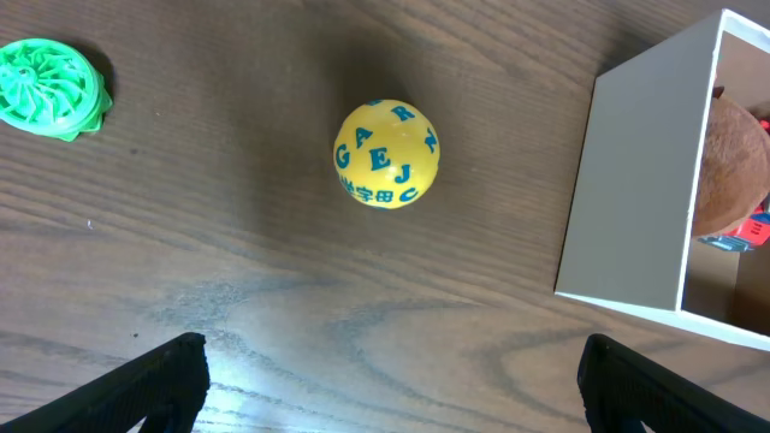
- Imagine looking back at the camera from the far side of the scene. Would the ball be on your left or right compared to the green ridged round toy?
- Left.
- To touch the ball and then the green ridged round toy, should the gripper travel to the right or left?
- Left.
